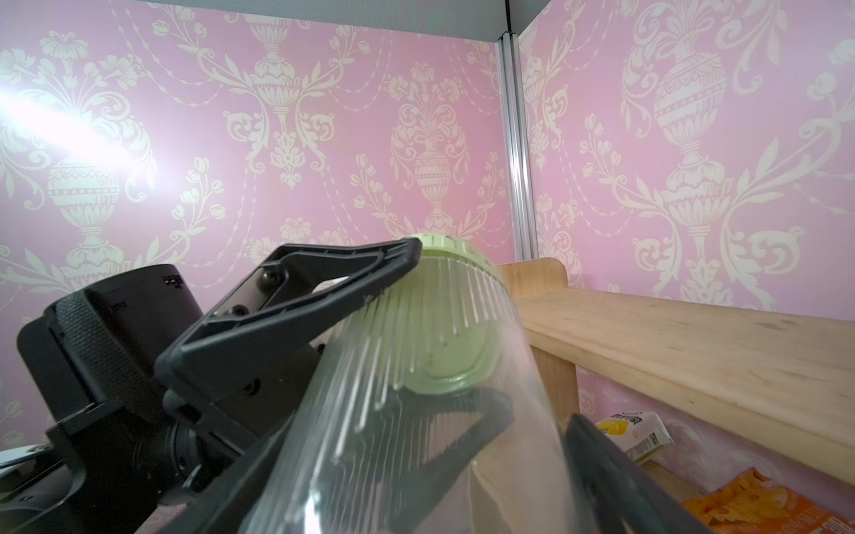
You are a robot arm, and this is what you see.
Input: What side-to-side motion aligns the claw with the orange snack bag near 752,507, in mm? Answer in JSON. Count left as positive.
Output: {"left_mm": -302}
Input: For the gripper to line up with the orange snack bag near 752,507, what vertical move in the end effector's frame is needed, in mm? Answer in JSON. Use signs: + is up.
Output: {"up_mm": -228}
Input: Going 200 millimeters along the direction the fingers point: short of the orange snack bag near 752,507 still? Answer in JSON.
Output: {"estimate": false}
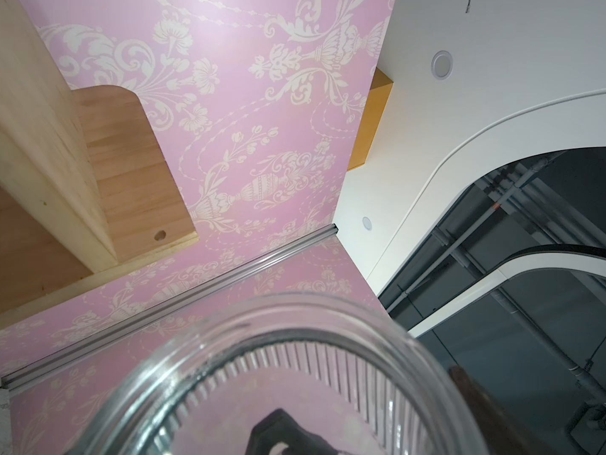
Input: What side-to-side motion aligns the claw with the wallpaper near 243,52, in mm? Answer in JSON. Positive means left.
Output: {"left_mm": 99}
Input: For the gripper to line up with the wallpaper near 243,52, what vertical move in the end effector's frame is needed, in mm? Answer in JSON. Use signs: + is up.
Output: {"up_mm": 103}
Input: Going 200 millimeters along the direction the fingers point: short of the wallpaper near 243,52 still? Answer in JSON.
Output: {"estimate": true}
